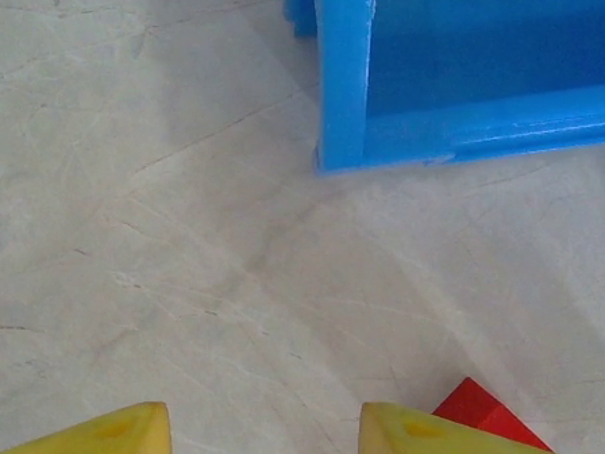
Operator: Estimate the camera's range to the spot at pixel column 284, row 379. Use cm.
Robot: 21.8 centimetres from the camera.
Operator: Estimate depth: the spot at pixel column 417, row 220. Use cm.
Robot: Maybe 22.0 centimetres.
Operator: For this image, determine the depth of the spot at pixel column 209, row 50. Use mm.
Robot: Roughly 215 millimetres from the viewpoint.
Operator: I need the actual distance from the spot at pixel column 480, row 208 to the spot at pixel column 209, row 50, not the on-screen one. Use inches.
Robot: It comes to 5.0 inches.
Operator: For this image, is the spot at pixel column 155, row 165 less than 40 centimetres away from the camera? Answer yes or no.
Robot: yes
